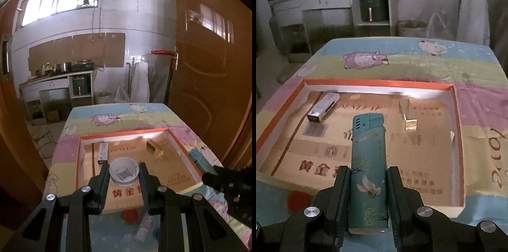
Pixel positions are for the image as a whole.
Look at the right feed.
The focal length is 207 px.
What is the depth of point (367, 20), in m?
1.704
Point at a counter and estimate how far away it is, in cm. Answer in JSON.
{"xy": [483, 76], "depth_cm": 42.6}
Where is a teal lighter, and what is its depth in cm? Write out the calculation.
Location: (367, 157)
Edge pixels: (351, 172), (386, 172)
Span in pixels = 386 - 351 = 35 px
Real span ≈ 2.1 cm
Distance from the camera = focal length · real span / span in pixels = 207 · 2.1 / 35 = 12.4 cm
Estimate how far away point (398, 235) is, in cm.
7.3
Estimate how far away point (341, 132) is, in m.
0.329
